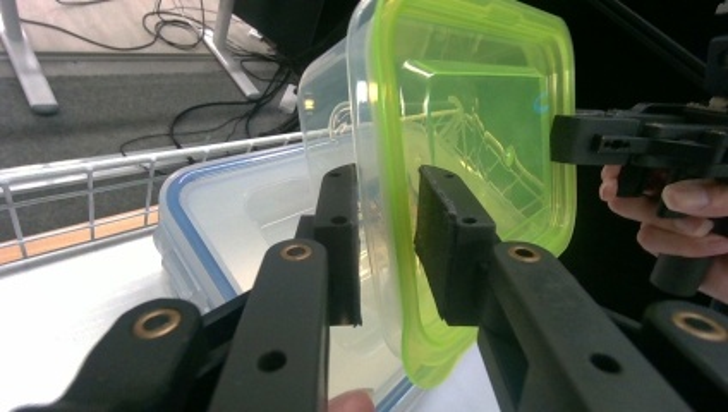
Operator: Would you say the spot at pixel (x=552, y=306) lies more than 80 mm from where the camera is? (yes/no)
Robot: no
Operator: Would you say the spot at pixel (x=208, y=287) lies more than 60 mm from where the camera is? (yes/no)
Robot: yes
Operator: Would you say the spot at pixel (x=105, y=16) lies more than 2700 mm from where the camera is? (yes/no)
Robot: no
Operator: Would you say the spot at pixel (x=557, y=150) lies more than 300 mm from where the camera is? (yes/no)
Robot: no
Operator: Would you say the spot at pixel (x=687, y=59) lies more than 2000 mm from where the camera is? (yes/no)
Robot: no
